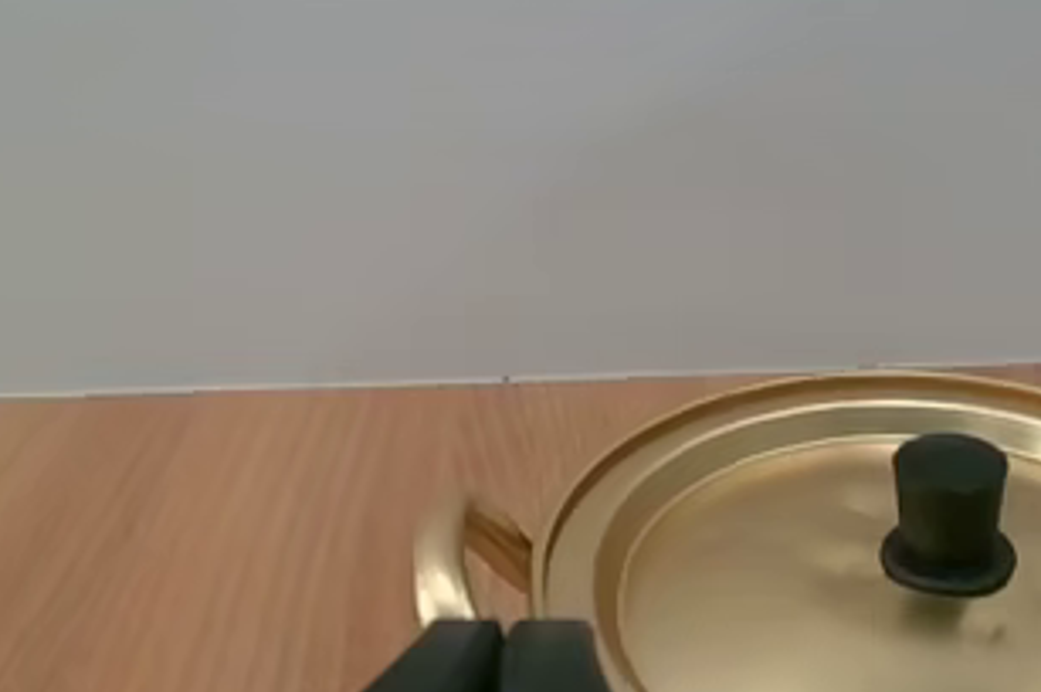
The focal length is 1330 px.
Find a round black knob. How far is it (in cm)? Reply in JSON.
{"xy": [947, 551], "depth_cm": 26.3}
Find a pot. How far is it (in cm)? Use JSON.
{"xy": [971, 652], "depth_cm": 24.9}
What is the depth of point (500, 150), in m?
0.465
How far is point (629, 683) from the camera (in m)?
0.244
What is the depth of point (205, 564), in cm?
40.1
